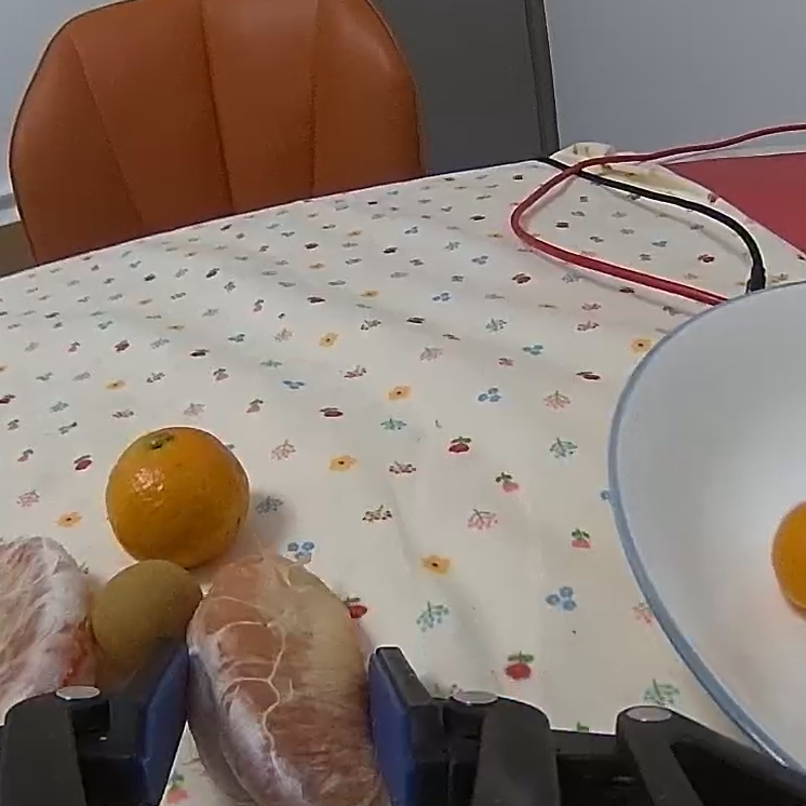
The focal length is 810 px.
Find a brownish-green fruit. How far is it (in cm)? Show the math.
Location: (149, 600)
Opposite edges: (97, 642), (191, 575)
Span in pixels = √((191 − 97)² + (642 − 575)²) = 115 px
Physical span ≈ 2.8 cm
Depth = focal length × physical span ÷ span in pixels = 810 × 2.8 ÷ 115 = 19.7 cm
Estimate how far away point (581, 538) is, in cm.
20.0
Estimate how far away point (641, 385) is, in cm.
18.4
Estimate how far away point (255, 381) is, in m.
0.300
